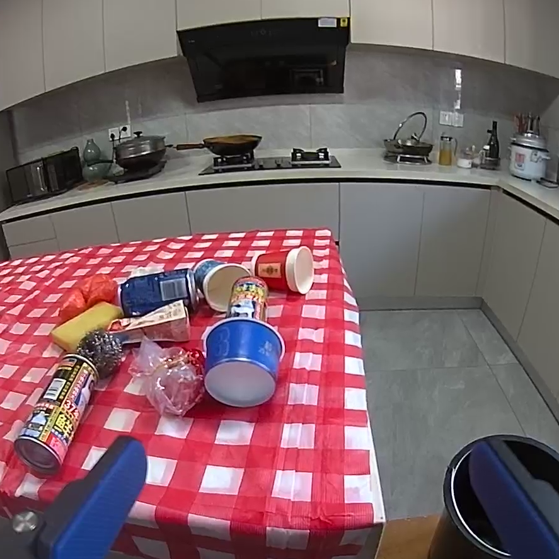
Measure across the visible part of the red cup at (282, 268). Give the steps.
Real span ≈ 6.0 cm
Edge pixels: (282, 249), (282, 290)
Apparent span = 290 - 249 = 41 px
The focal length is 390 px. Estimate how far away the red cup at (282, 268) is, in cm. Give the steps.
Depth = focal length × real span / apparent span = 390 × 6.0 / 41 = 57.1 cm
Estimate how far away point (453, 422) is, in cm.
146.6
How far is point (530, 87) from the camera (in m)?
1.868
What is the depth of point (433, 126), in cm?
209.4
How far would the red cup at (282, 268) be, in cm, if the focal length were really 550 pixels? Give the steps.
Depth = focal length × real span / apparent span = 550 × 6.0 / 41 = 80.5 cm
